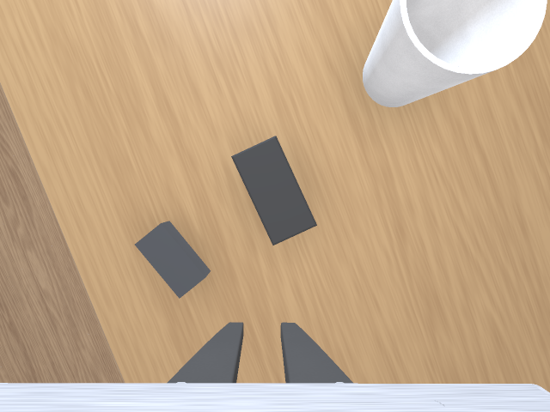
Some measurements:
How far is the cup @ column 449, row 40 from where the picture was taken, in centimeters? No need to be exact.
21 centimeters from the camera.
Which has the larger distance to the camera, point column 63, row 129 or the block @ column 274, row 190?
Point column 63, row 129.
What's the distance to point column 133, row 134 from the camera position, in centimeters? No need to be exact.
The camera is 25 centimeters from point column 133, row 134.
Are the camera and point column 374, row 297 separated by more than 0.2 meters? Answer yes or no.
yes
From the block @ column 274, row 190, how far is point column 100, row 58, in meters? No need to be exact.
~0.18 meters
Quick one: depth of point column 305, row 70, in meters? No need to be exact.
Somewhere near 0.25 meters.
